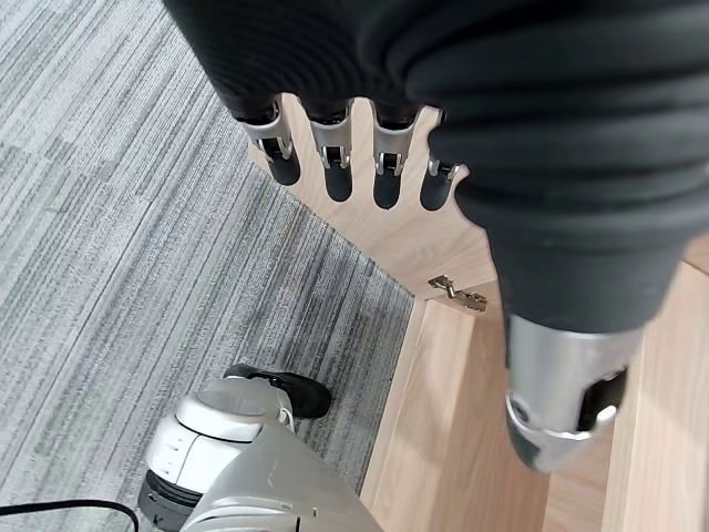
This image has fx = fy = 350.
What is the distance between the camera and the point at <302, 508>? Use m.
Answer: Roughly 0.159 m.
The point at <635, 509> vs the point at <692, 310>: is the first one farther from the camera?
Answer: No.
depth of the point at <366, 92>
Use m.
Answer: Roughly 0.079 m.
